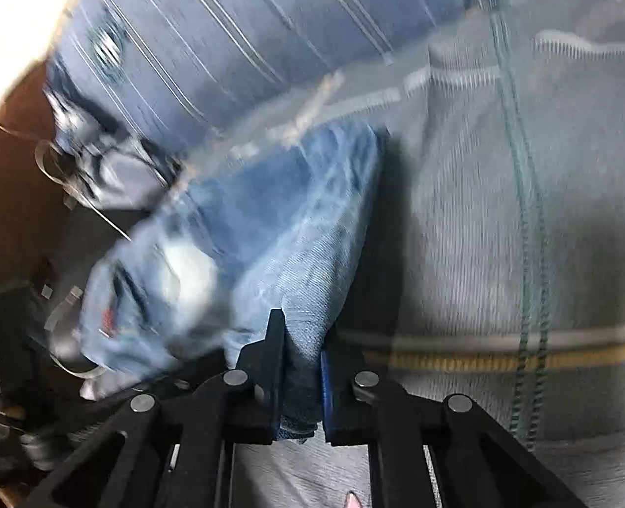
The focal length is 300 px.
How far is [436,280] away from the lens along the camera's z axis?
0.531ft

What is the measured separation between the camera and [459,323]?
145 millimetres

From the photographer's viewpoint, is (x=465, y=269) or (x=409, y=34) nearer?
(x=465, y=269)

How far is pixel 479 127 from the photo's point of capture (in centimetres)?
17.6

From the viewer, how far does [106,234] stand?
0.48 metres

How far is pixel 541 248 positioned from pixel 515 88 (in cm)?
12.8

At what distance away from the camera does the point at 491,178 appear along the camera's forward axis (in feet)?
0.52

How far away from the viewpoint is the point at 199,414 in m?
0.06

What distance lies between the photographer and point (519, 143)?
0.15 m

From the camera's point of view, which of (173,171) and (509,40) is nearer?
(509,40)

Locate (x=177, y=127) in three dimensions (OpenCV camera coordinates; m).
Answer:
(-0.231, -0.216, 0.455)

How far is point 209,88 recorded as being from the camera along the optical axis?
1.257 ft

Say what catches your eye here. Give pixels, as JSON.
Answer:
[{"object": "grey patterned bedspread", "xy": [579, 255]}]

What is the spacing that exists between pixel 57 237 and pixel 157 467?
29.02 inches

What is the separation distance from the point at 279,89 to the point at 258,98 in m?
0.04

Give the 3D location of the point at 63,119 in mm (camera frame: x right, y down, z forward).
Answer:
(-521, -277, 435)

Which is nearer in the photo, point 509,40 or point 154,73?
point 509,40

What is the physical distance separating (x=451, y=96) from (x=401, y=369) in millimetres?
204
